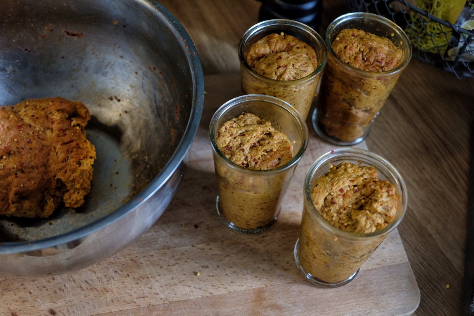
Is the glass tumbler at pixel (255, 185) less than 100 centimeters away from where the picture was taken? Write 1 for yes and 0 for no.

1

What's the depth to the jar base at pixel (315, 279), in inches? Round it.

Close to 25 inches.

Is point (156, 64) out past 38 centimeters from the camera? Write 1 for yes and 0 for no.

1

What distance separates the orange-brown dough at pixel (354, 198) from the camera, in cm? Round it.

Around 59 centimeters.

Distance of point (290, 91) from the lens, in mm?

655 millimeters from the camera.

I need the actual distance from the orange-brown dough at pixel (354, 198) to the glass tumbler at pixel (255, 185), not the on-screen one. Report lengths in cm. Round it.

About 9 centimeters apart.

